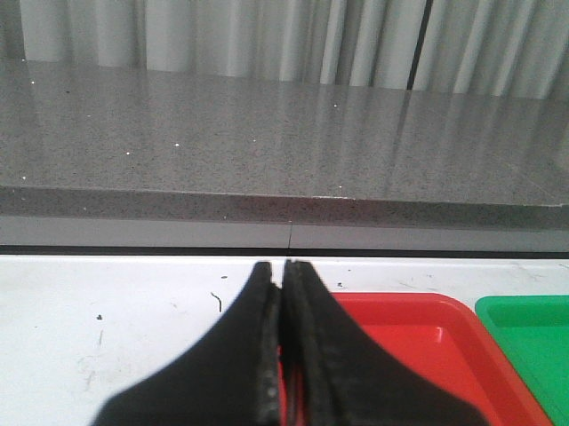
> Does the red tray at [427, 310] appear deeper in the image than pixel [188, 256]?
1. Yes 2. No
2. No
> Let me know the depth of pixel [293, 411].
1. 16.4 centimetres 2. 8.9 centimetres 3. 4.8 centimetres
2. 8.9 centimetres
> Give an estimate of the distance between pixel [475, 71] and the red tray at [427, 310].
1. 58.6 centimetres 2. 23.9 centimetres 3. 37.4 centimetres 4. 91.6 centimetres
4. 91.6 centimetres
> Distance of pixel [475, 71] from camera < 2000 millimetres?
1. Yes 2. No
1. Yes
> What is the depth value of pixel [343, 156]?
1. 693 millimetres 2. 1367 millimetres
1. 693 millimetres
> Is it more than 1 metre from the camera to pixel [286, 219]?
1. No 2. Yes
1. No
